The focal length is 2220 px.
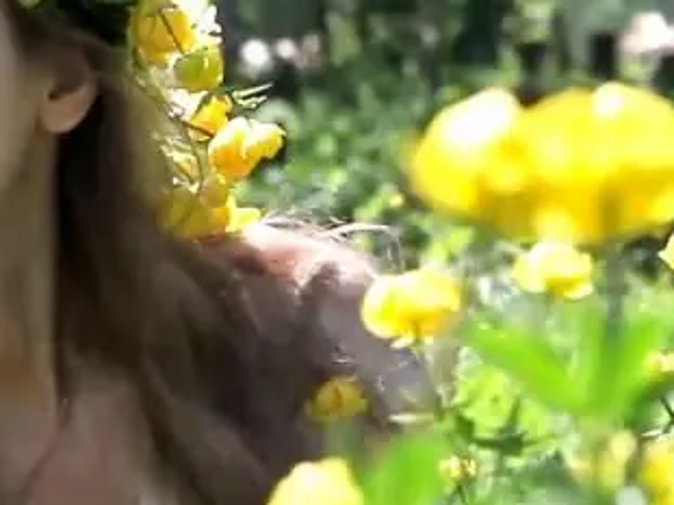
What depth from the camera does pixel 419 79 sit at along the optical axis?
1225cm

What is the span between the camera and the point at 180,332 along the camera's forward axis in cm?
169

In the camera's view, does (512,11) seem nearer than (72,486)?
No

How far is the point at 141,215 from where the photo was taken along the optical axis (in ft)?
5.50

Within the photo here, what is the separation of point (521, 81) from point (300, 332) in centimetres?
1184

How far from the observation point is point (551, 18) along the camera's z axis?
1527 centimetres

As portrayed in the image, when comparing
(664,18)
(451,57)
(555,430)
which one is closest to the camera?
(555,430)

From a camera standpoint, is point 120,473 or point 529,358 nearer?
point 529,358

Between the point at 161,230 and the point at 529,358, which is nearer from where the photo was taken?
the point at 529,358

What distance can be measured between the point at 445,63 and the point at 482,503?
13.5 meters

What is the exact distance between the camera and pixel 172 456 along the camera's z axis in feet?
5.43

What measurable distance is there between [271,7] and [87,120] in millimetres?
12844

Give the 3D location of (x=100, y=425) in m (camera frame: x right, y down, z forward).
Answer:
(-0.18, 0.13, 1.68)

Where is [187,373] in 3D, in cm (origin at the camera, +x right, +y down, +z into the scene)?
(-11, 9, 168)

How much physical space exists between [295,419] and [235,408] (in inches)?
2.3

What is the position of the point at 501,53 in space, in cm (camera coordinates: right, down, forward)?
(105, -128, 1451)

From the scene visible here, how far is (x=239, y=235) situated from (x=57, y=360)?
7.6 inches

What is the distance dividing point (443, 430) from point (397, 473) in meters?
0.15

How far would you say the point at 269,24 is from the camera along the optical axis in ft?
46.7

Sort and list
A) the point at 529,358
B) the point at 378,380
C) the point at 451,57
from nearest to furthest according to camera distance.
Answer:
the point at 529,358, the point at 378,380, the point at 451,57

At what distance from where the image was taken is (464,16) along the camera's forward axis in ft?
48.0

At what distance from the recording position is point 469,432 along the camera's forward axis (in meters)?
0.75

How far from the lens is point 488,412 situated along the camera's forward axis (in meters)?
2.66
